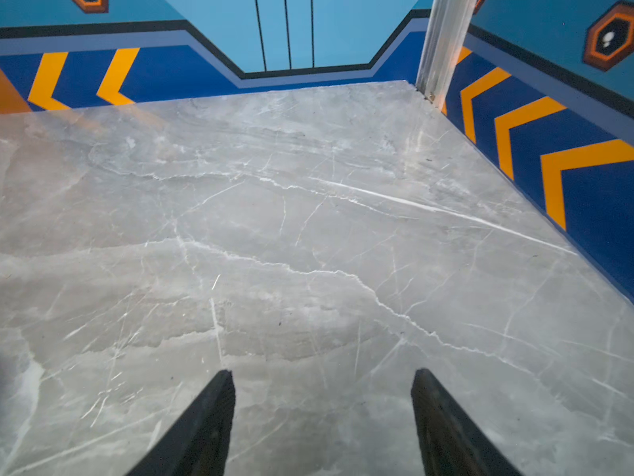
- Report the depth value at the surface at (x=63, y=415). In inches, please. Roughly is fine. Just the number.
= 6
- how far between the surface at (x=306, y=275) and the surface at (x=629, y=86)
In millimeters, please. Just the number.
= 302
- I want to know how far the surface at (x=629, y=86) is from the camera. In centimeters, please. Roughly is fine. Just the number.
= 21
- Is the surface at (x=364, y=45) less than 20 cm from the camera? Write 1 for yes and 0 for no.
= 0
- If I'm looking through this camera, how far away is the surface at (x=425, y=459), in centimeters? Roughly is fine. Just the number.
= 8
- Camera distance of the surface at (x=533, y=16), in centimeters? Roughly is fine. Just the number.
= 27
